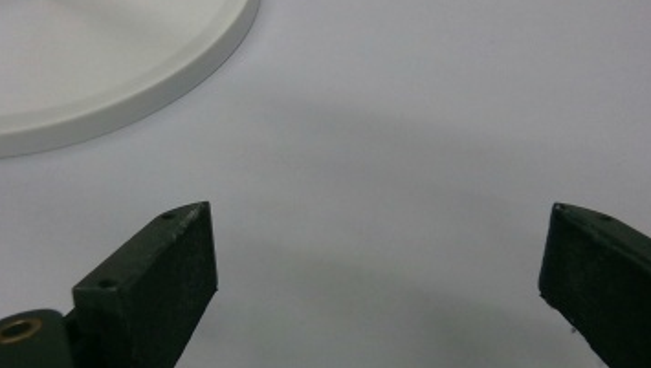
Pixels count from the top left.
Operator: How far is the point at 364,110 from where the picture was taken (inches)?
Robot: It's roughly 6.4 in from the lens.
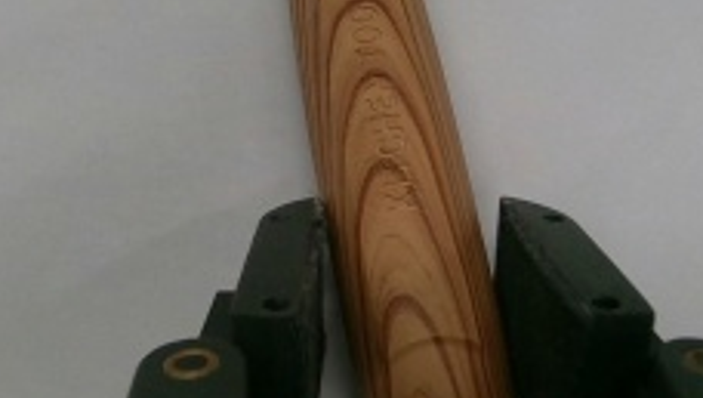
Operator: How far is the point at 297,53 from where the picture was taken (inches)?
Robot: It's roughly 4.6 in from the lens.
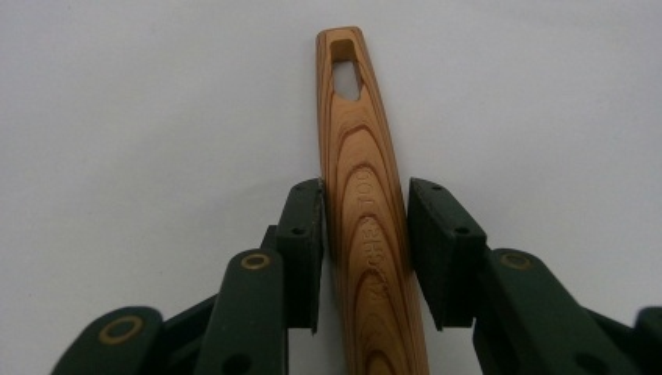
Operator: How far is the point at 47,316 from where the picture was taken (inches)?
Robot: It's roughly 4.2 in from the lens.
